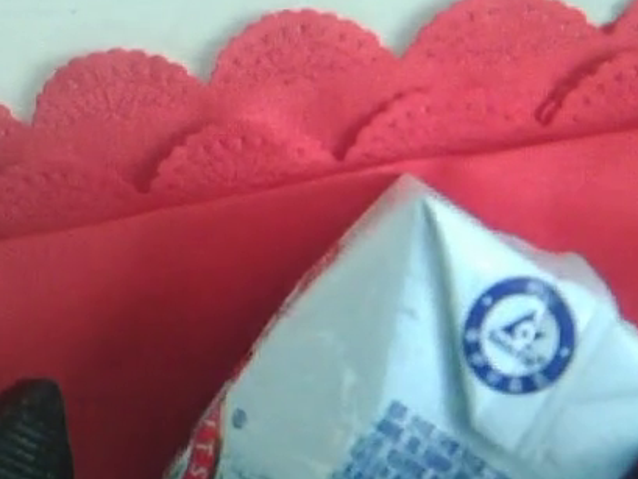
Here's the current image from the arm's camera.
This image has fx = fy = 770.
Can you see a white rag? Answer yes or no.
no
Estimate the distance between the camera and the milk carton at column 417, row 448. Answer in a sentence. It may not be in the frame, in which case answer "None".
In camera coordinates, the milk carton at column 417, row 448 has a depth of 9.6 cm.
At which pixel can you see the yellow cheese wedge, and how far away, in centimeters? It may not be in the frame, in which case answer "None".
None
